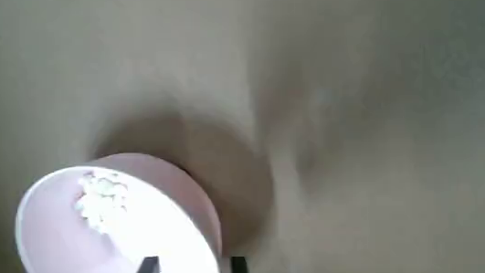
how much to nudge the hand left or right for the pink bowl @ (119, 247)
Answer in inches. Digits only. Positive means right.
-2.1
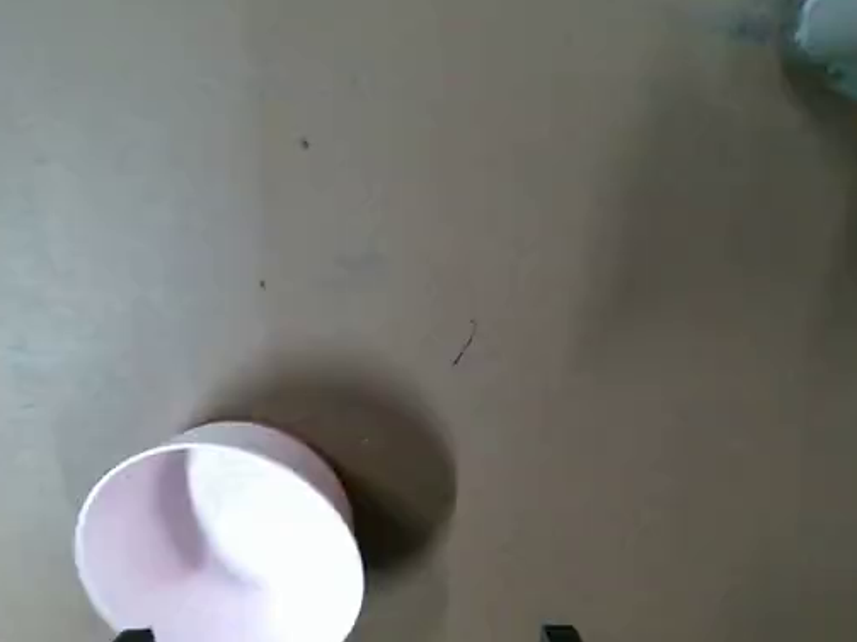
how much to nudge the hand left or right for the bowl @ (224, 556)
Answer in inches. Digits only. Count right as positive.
-2.9
